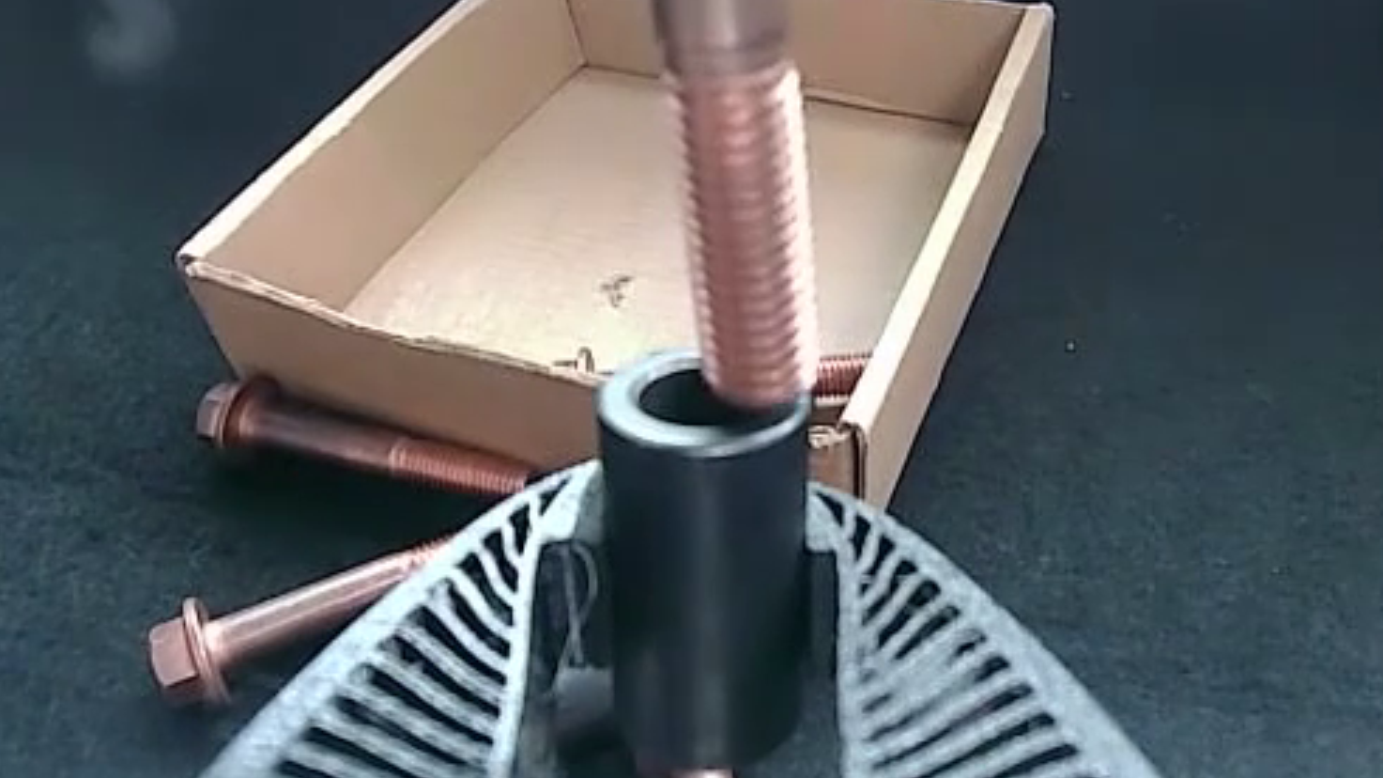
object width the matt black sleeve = 19 mm
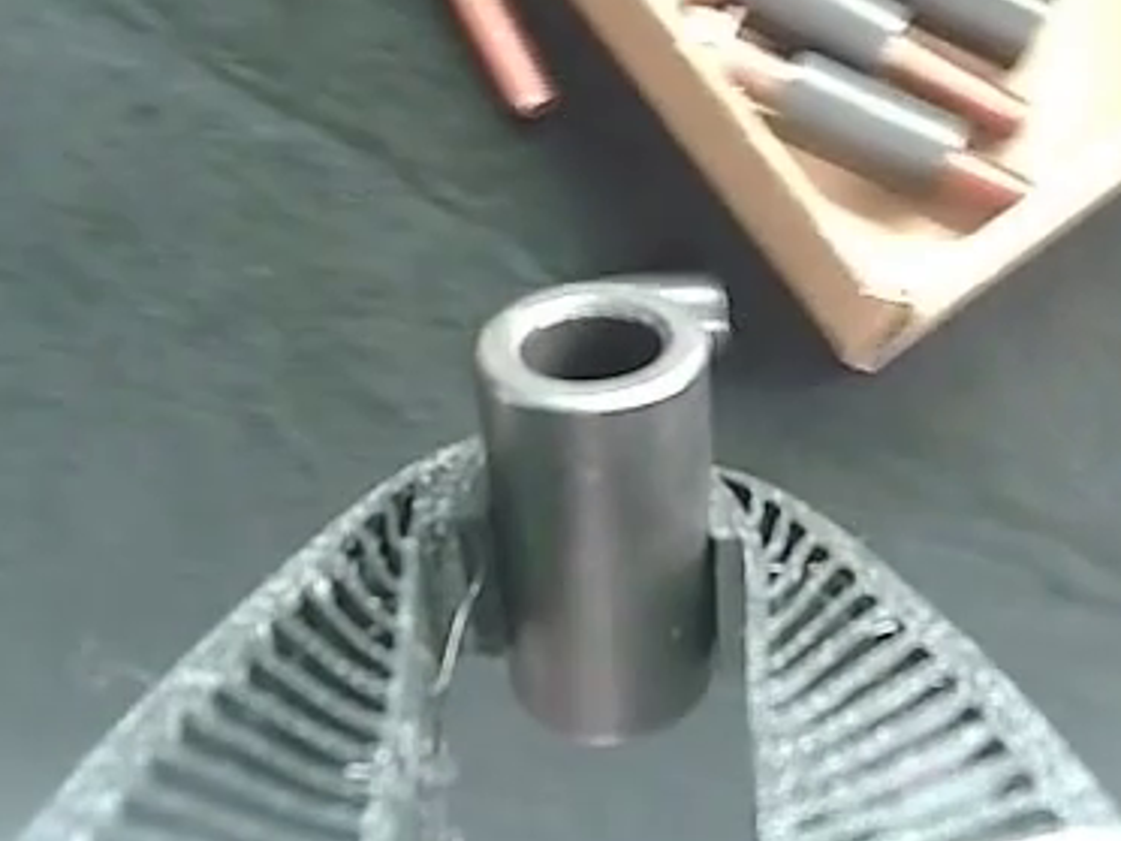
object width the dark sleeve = 20 mm
